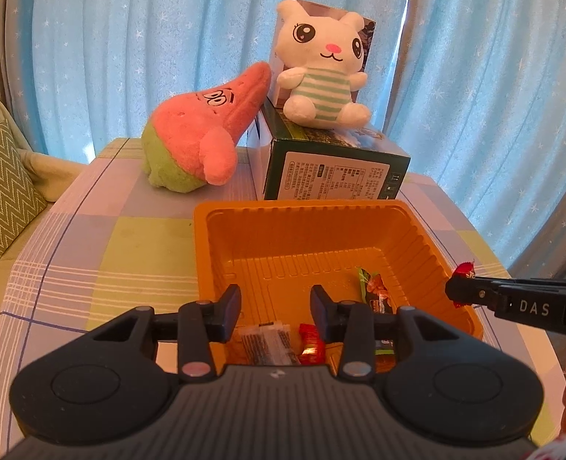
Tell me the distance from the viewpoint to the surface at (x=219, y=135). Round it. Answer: 35 cm.
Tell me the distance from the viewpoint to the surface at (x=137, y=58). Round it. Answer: 54 cm.
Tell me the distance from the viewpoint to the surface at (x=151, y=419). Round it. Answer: 4 cm.
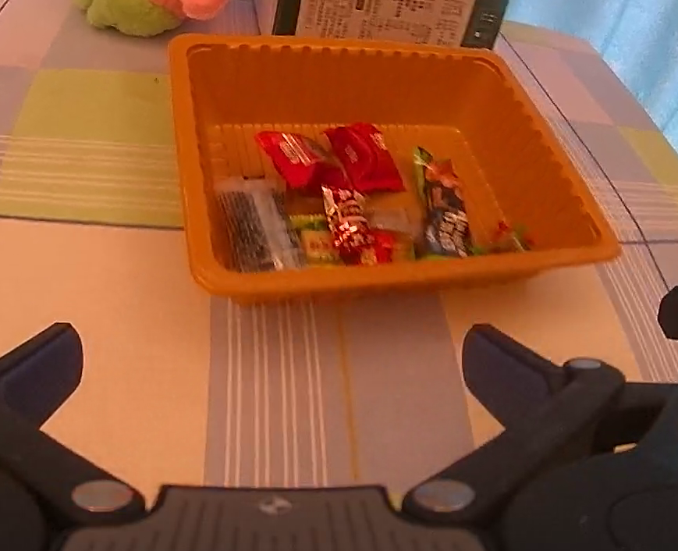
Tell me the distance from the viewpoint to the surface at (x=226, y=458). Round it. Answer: 27 cm.
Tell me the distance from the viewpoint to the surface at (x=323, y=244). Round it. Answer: 36 cm.
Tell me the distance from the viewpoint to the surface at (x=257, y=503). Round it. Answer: 6 cm.
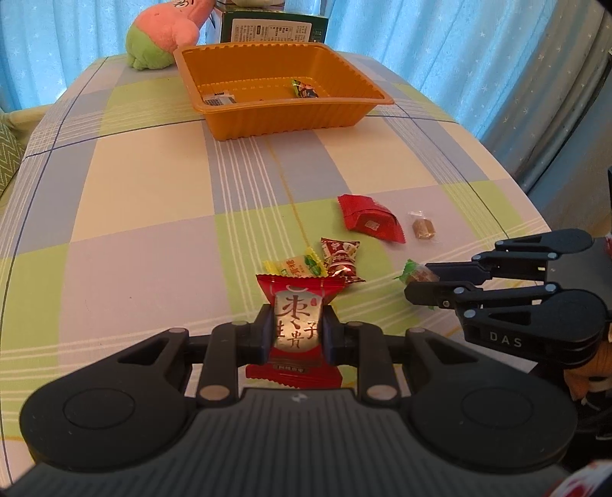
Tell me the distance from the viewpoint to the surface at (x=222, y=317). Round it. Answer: 20 cm.
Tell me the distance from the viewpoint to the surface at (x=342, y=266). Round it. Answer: 22 cm.
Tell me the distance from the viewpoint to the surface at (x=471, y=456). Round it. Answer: 3 cm.
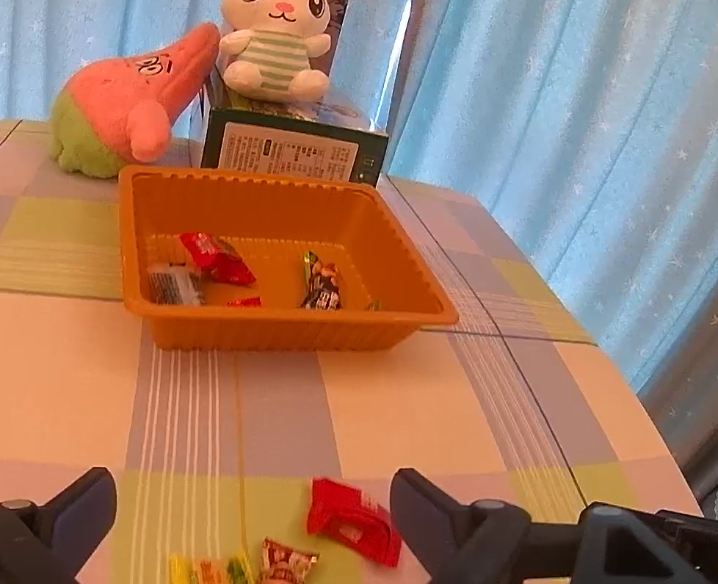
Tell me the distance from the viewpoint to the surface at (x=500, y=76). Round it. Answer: 87 cm.
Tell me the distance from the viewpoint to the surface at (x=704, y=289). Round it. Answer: 103 cm.
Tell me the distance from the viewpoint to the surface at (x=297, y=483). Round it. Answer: 34 cm.
